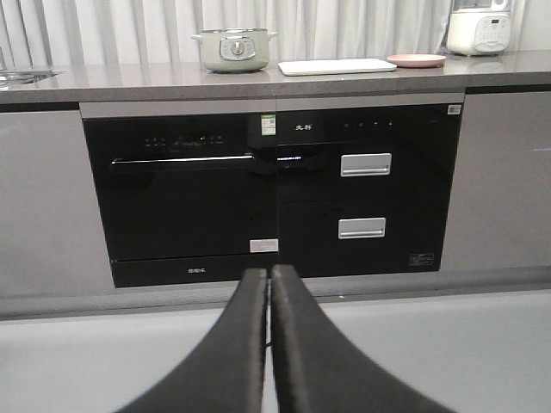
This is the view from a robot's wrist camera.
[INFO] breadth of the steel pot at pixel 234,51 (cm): 13.4
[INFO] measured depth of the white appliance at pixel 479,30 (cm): 165.9
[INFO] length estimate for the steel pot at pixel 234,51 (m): 0.236
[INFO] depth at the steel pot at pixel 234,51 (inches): 55.7
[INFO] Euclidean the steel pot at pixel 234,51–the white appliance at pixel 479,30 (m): 0.973
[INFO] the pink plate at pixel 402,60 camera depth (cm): 147.0
